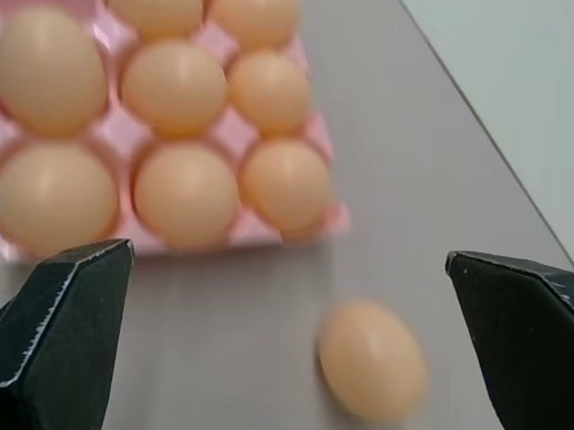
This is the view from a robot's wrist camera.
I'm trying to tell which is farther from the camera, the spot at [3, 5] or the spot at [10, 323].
The spot at [3, 5].
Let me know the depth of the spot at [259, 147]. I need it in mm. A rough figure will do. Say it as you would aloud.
Two hundred nine millimetres.
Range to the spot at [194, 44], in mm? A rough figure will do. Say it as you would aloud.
Two hundred four millimetres.
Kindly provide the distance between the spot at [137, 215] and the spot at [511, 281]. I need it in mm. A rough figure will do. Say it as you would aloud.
One hundred thirty-six millimetres.
